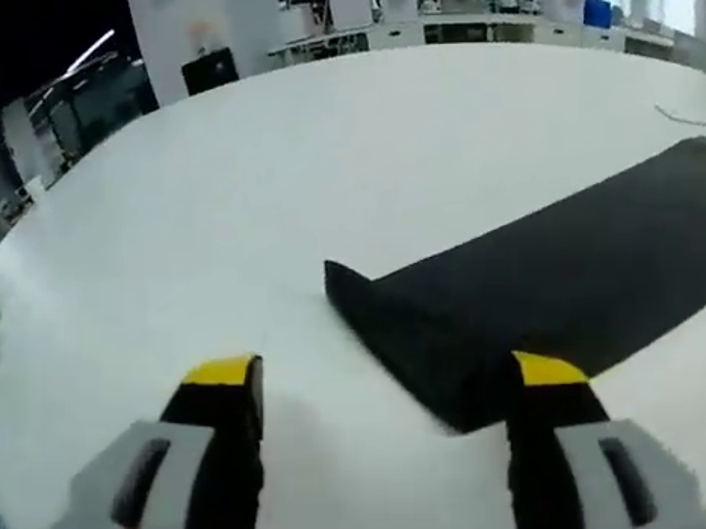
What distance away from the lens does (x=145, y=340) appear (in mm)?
180

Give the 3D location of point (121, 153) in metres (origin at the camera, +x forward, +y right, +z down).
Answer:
(0.638, -0.616, -0.262)

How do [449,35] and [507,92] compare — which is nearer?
[507,92]

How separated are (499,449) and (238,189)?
29.6 centimetres

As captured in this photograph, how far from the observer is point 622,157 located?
20.4 cm

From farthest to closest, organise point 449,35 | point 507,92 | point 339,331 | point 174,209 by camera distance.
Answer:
point 449,35 → point 507,92 → point 174,209 → point 339,331

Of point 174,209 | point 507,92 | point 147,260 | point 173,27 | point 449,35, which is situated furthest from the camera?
point 449,35

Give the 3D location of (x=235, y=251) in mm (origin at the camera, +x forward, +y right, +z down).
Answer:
(225, -87, -8)

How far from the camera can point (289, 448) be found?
12.2 cm

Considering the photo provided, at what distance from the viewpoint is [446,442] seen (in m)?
0.110

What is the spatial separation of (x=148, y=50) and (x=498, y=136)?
2.803 metres

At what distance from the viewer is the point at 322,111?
418mm

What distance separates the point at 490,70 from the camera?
44.9 centimetres

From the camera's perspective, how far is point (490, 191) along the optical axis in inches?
8.31

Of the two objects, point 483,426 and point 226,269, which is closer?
point 483,426

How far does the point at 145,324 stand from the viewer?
191mm

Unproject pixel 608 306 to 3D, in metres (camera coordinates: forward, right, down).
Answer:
(0.124, 0.128, 0.026)

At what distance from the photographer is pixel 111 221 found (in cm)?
33.5

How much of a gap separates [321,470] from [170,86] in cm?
279.2

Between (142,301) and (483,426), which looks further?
(142,301)

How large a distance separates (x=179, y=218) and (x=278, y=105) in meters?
0.319

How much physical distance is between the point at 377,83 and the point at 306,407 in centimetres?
50.3

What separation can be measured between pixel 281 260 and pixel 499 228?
140 millimetres
